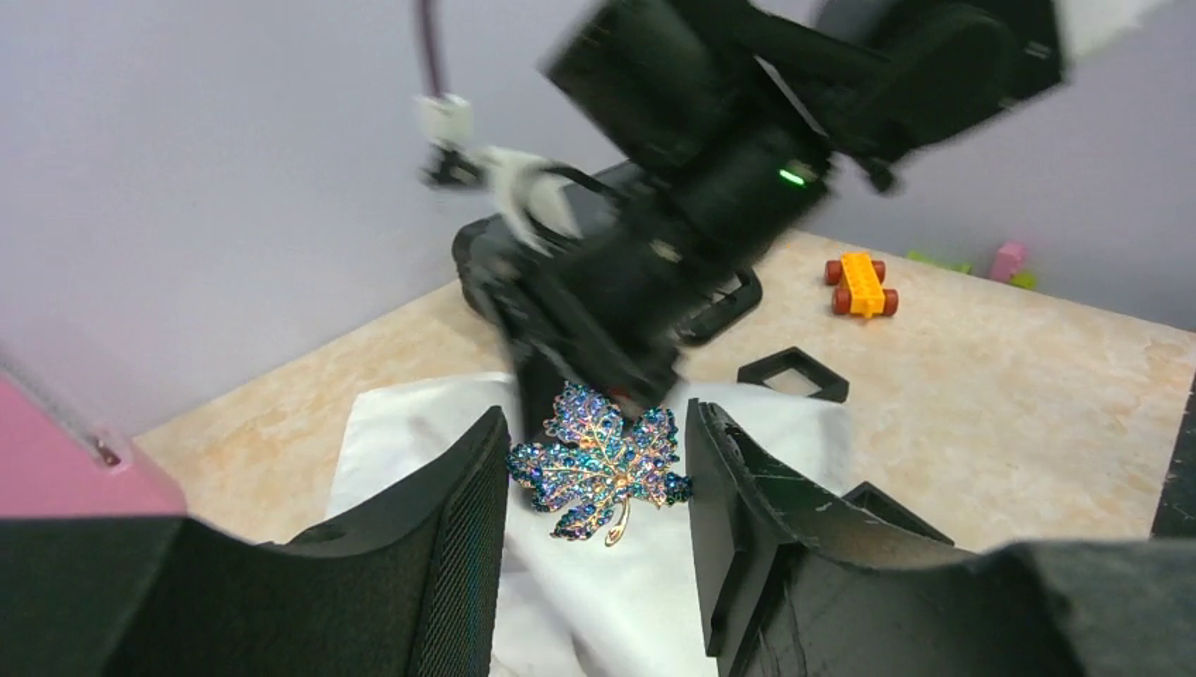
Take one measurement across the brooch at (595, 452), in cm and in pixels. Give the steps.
Actual size ≈ 3.1 cm
Opposite edges: (561, 395), (629, 507)
Size in pixels = sqrt((629 - 561)^2 + (507 - 395)^2) = 131 px
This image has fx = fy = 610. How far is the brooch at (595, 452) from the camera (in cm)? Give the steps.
Distance from the camera = focal length * actual size / size in pixels = 610 * 3.1 / 131 = 14.4 cm
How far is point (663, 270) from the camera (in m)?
0.250
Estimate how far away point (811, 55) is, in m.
0.200
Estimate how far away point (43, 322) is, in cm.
50.1
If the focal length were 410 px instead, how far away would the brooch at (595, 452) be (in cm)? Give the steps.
Distance from the camera = focal length * actual size / size in pixels = 410 * 3.1 / 131 = 9.7 cm
